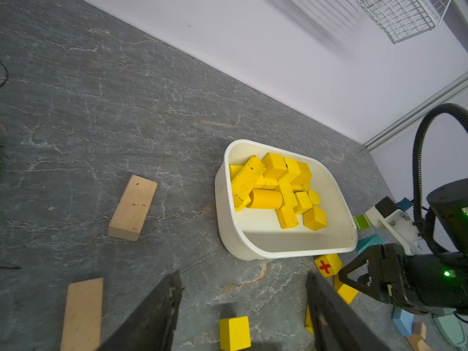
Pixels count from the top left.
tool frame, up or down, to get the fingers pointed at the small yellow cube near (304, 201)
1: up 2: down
2: down
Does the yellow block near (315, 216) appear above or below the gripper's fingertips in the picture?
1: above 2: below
1: above
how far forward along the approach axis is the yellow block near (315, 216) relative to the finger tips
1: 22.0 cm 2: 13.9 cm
1: 22.0 cm
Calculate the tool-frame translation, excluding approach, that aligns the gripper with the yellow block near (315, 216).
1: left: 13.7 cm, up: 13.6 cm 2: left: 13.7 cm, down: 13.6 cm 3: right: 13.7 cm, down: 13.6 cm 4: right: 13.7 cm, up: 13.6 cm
3: right: 13.7 cm, down: 13.6 cm
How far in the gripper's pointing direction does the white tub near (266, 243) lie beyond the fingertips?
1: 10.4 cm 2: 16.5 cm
2: 16.5 cm
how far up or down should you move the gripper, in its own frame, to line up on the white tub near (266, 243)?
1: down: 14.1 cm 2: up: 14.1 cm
1: down: 14.1 cm
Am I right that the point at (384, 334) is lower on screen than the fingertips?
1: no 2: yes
2: yes
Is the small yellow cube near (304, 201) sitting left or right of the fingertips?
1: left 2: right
2: right
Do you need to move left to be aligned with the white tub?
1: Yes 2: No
2: No
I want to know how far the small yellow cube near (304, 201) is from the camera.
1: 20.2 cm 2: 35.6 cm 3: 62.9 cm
2: 35.6 cm
